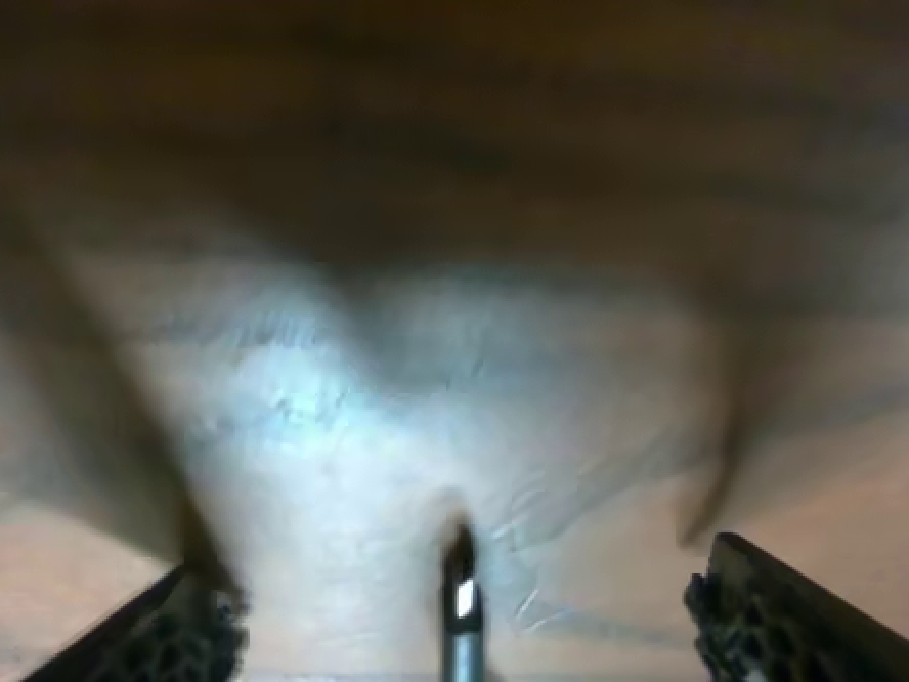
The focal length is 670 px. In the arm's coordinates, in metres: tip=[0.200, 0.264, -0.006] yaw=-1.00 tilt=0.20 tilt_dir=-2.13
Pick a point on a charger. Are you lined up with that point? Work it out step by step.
Charger: pixel (461, 623)
Where the gripper would land: (434, 561)
Offset right in the picture ≈ 0.004 m
Offset up in the picture ≈ -0.014 m
Picture right, in the arm's axes = (cos(yaw), sin(yaw)) = (cos(-1.00), sin(-1.00)) = (0.540, -0.841)
Picture up, in the arm's axes = (-sin(yaw), cos(yaw)) = (0.841, 0.540)
Move = offset right * picture right + offset up * picture up = 0.004 * (0.540, -0.841) + (-0.014) * (0.841, 0.540) = (-0.010, -0.011) m
New position = tip + move = (0.200, 0.264) + (-0.010, -0.011) = (0.190, 0.253) m
Distance to move = sqrt((-0.010)^2 + (-0.011)^2) = 0.015 m
Lined up (within 0.02 m)? 0.015 < 0.02, so yes
